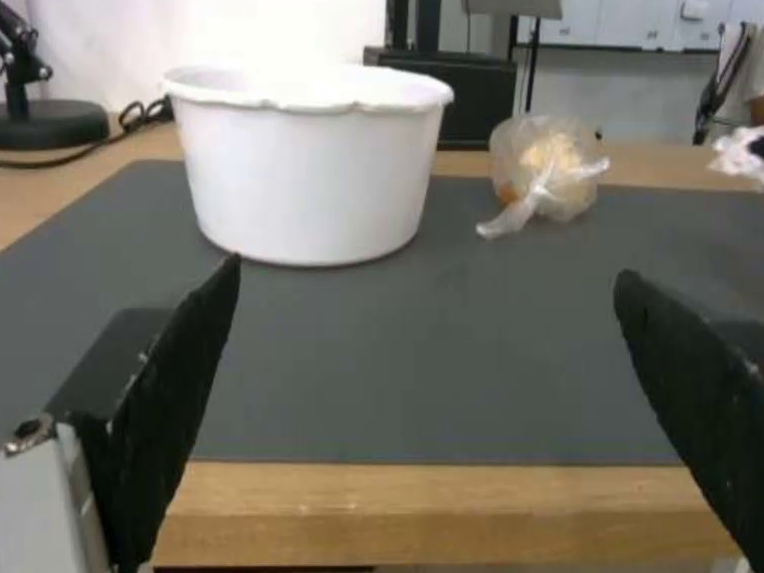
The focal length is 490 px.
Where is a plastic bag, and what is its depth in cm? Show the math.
Pixel: (548, 171)
Edges: (492, 173), (596, 189)
Apparent size = sqrt((596 - 492)**2 + (189 - 173)**2) = 105 px
Real size ~ 9.4 cm
Distance = focal length * real size / apparent size = 490 * 9.4 / 105 = 43.9 cm
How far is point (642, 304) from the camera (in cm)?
10.8
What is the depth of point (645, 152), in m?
0.745
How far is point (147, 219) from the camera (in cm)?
39.7
